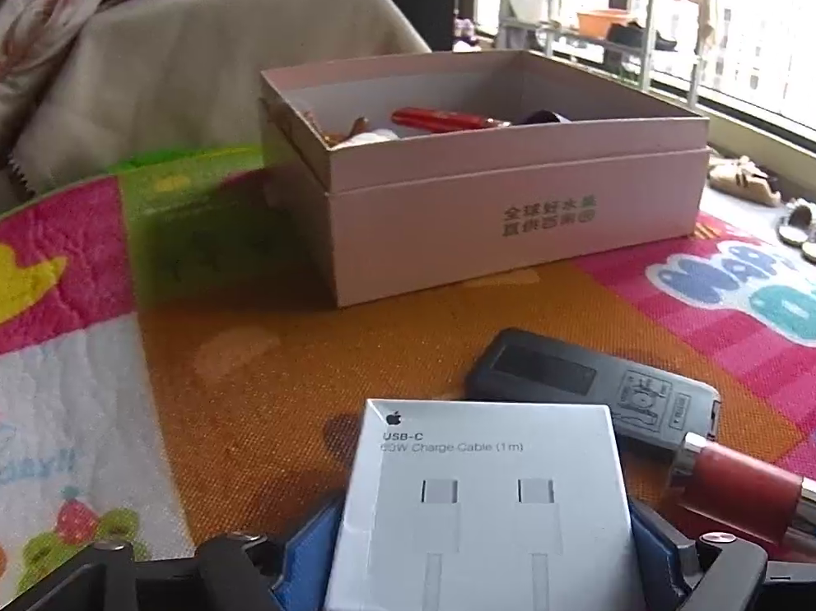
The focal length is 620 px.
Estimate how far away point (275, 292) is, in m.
0.262
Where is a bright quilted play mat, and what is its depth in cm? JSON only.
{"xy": [7, 344], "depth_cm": 22.1}
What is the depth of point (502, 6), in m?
2.490
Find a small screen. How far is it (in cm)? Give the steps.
Pixel: (583, 378)
Edge pixels: (477, 359), (717, 430)
Size in pixels = sqrt((717 - 477)^2 + (430 - 359)^2) = 250 px
Actual size: about 8.6 cm
Depth = focal length * actual size / size in pixels = 620 * 8.6 / 250 = 21.3 cm
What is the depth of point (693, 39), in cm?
198.9
